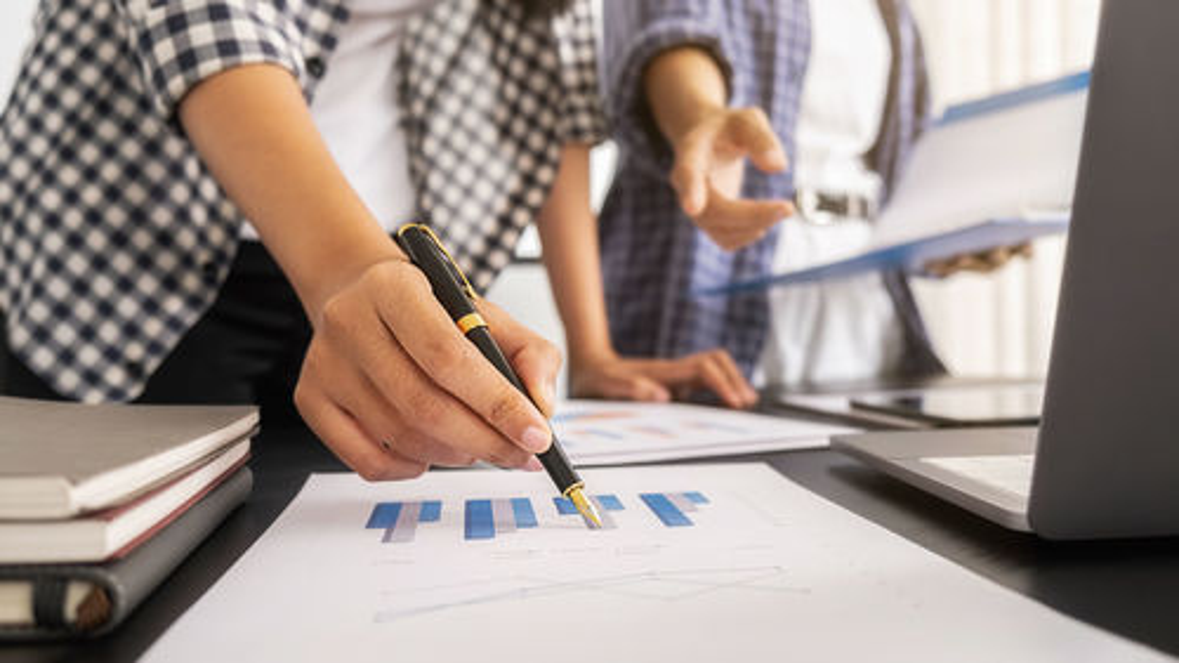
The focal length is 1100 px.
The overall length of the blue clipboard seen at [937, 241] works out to 0.28 m.
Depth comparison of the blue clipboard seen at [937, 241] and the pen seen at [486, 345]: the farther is the blue clipboard.
